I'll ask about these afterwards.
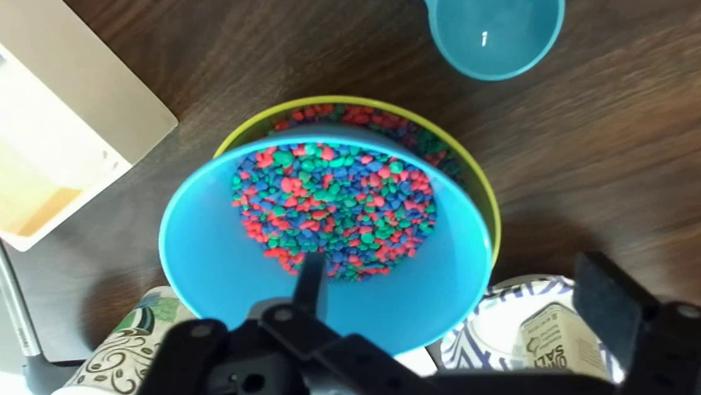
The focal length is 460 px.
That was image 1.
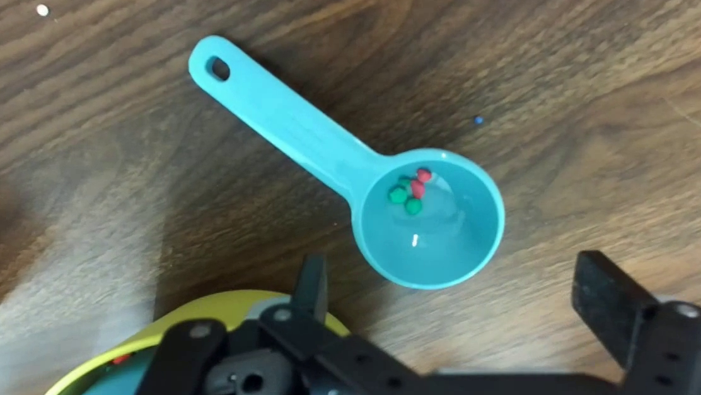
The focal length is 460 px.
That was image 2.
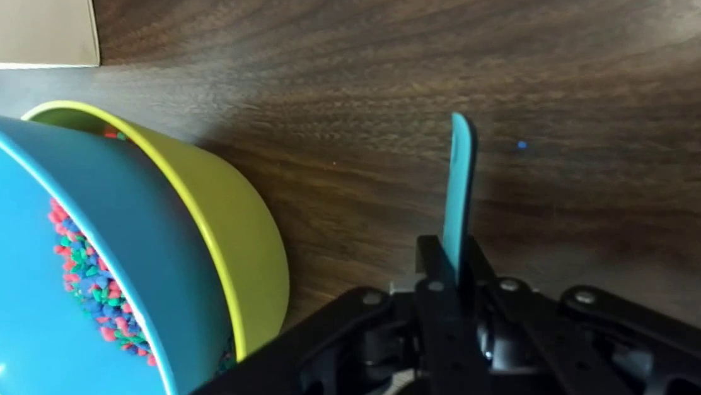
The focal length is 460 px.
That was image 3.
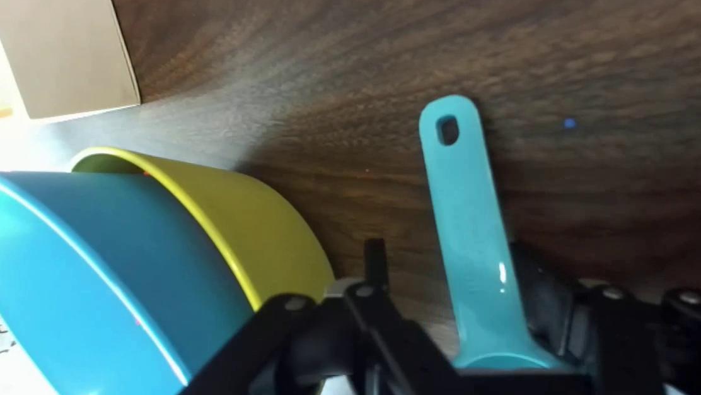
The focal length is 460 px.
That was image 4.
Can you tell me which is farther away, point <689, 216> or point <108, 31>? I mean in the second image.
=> Point <689, 216>
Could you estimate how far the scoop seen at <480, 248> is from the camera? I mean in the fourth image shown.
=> 5.5 inches
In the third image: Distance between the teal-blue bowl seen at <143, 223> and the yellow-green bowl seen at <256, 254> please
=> 1.9 inches
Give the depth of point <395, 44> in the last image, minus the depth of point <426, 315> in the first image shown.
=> -4.6 inches
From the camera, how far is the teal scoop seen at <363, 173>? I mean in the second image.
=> 7.2 inches
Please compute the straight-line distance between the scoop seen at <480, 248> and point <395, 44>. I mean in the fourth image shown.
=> 3.2 inches
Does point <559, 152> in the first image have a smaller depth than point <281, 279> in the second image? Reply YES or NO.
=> NO
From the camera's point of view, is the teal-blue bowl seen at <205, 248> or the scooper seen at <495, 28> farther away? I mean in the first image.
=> The teal-blue bowl
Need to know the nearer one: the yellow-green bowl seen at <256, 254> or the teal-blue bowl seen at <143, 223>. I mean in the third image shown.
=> The teal-blue bowl
